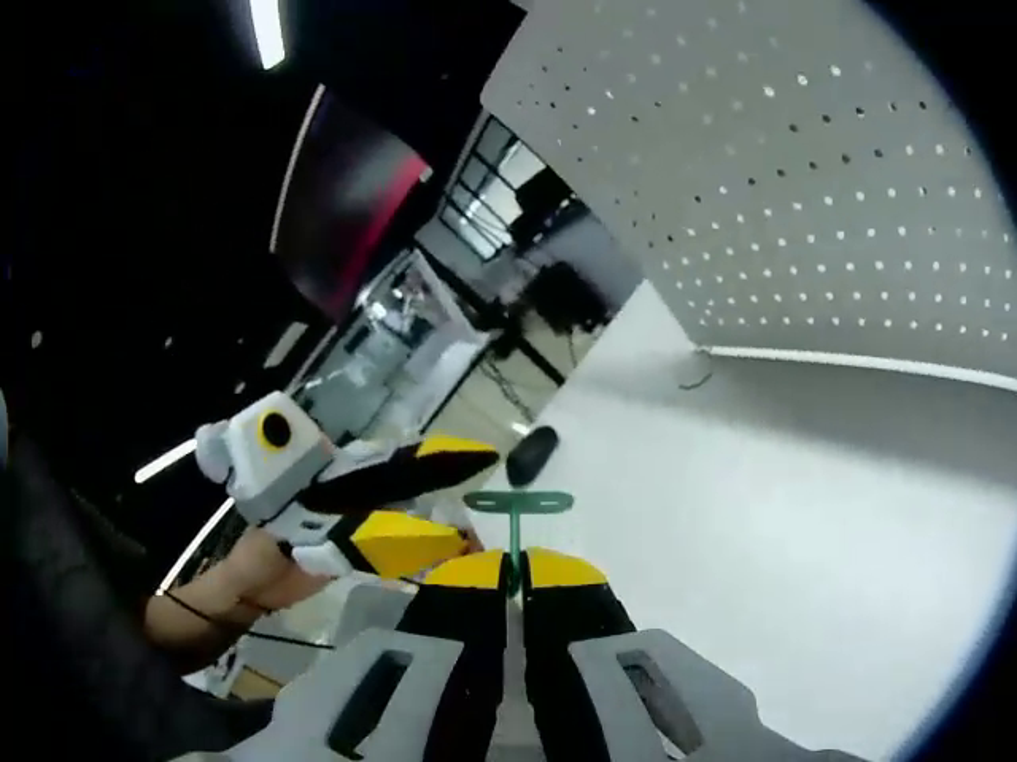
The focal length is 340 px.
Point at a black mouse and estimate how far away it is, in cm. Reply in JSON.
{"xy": [528, 459], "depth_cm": 45.3}
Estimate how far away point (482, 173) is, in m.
4.459
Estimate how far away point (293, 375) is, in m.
5.196
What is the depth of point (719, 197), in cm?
18.2
